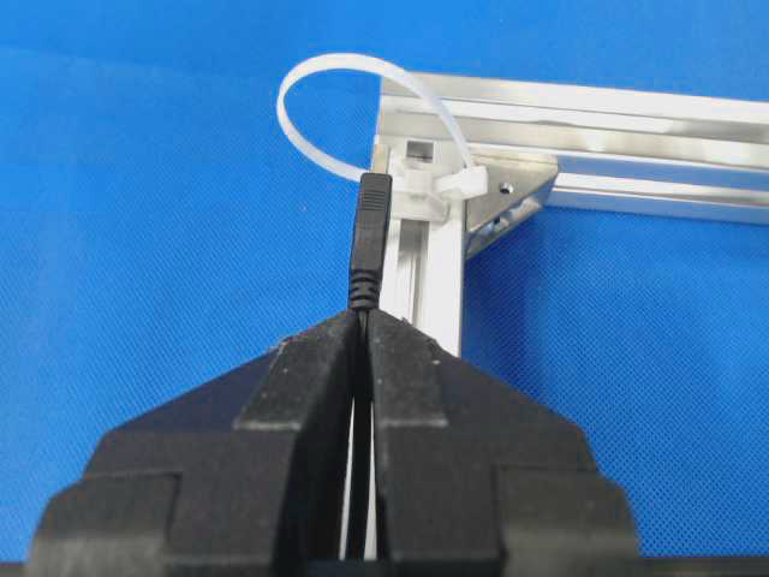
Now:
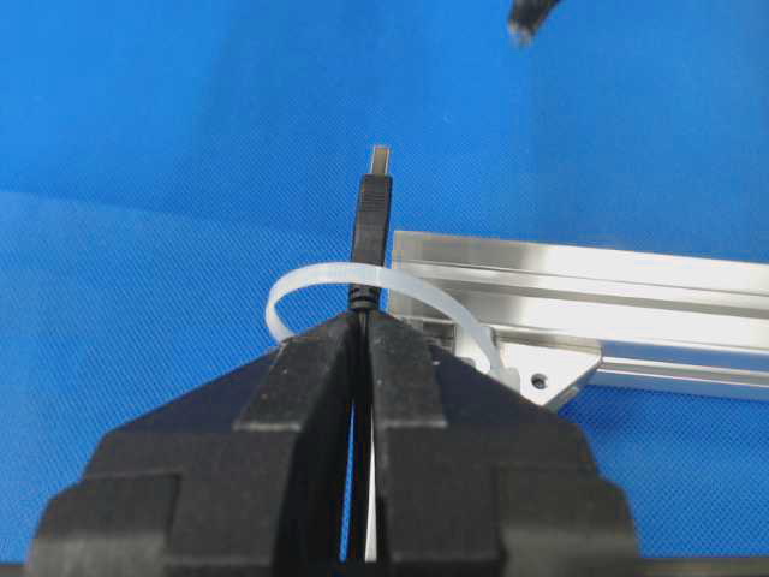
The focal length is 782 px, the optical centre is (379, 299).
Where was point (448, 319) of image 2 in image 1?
[429, 139]
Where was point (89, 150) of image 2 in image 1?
[108, 18]
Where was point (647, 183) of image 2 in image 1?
[610, 48]
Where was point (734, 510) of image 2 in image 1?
[673, 308]
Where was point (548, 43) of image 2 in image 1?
out of view
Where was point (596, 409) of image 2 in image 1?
[557, 229]
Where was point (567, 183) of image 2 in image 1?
[538, 47]
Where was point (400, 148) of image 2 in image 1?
[389, 17]
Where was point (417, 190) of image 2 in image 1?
[403, 52]
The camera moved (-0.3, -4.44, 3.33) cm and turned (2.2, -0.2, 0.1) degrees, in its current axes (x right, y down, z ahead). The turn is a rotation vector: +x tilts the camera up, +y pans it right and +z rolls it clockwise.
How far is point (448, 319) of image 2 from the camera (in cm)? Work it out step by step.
Same point in image 1: (429, 139)
Lens distortion: small
Corrected for the turn = (429, 139) rotated by (-2.2, 0.2, -0.1) degrees = (431, 170)
Parallax in y = 170 − 319 = -149 px
Pixels from centre = 170 − 299 = -129 px
Depth = (focal length × move down − pixels from centre × move ahead) ÷ parallax = (782 × (-4.44) − (-129) × 3.33) ÷ (-149) = (-3472.08 − (-429.57)) ÷ (-149) = -3042.51 ÷ (-149) = 20.4 cm
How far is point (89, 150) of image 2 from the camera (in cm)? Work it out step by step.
Same point in image 1: (108, 18)
Lens distortion: small
Corrected for the turn = (108, 18) rotated by (-2.2, 0.2, -0.1) degrees = (114, 52)
Parallax in y = 52 − 150 = -98 px
Pixels from centre = 52 − 299 = -247 px
Depth = (focal length × move down − pixels from centre × move ahead) ÷ parallax = (782 × (-4.44) − (-247) × 3.33) ÷ (-98) = (-3472.08 − (-822.51)) ÷ (-98) = -2649.57 ÷ (-98) = 27.0 cm
